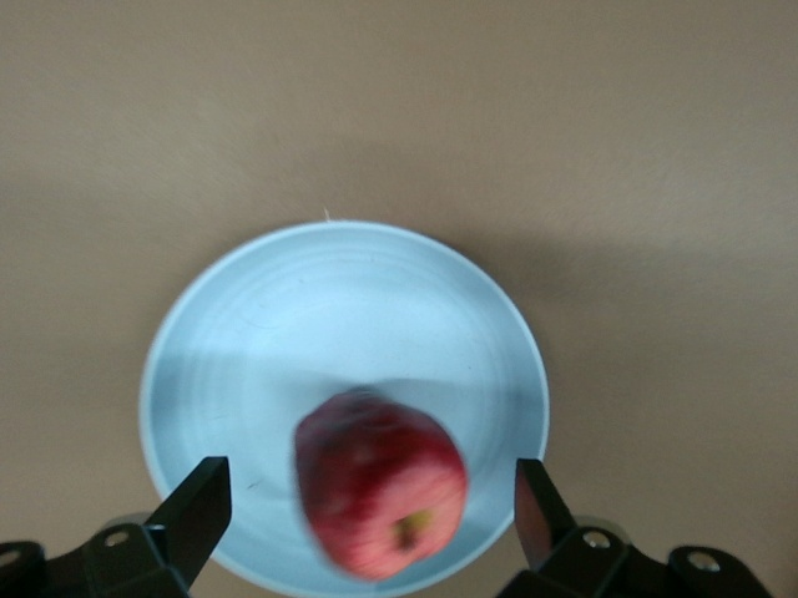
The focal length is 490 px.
Getting the TCP in line with the blue plate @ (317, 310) takes 34 millimeters left and 51 millimeters up.
Projected onto the approach axis, the distance from the fingertips to the apple comes to 30 millimeters.
Only counting the approach direction, the blue plate is forward of the fingertip plane by 90 millimeters.
